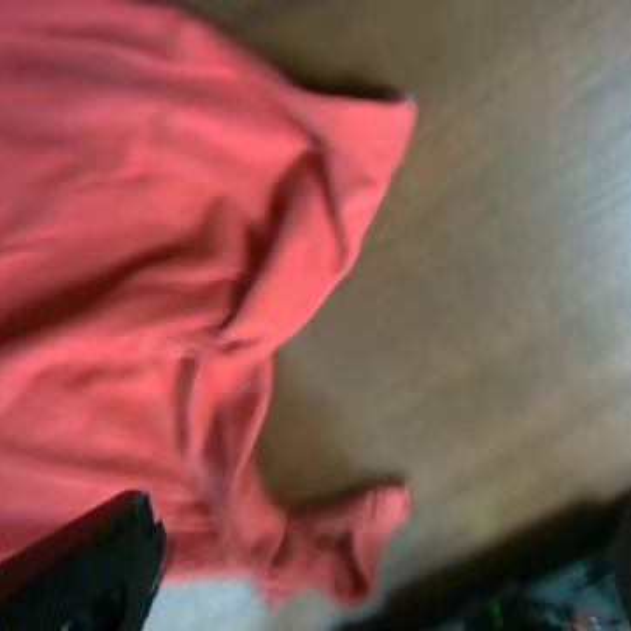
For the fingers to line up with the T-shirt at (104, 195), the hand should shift 14.5 cm left.
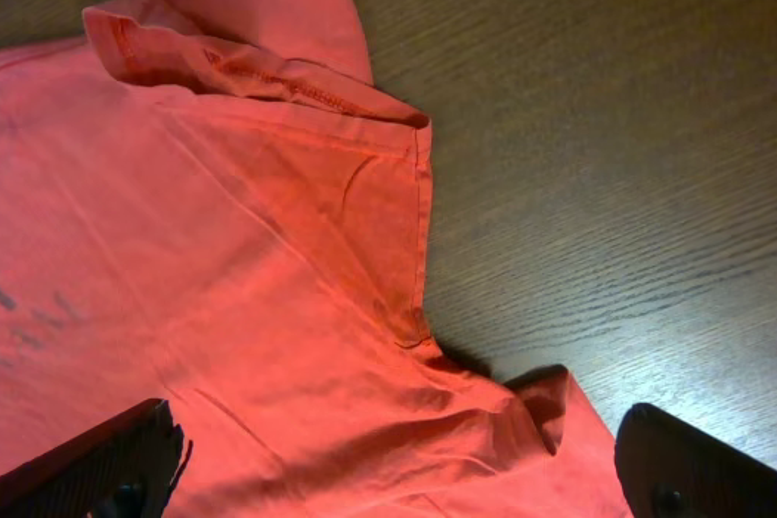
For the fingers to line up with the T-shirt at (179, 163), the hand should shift 12.5 cm left.
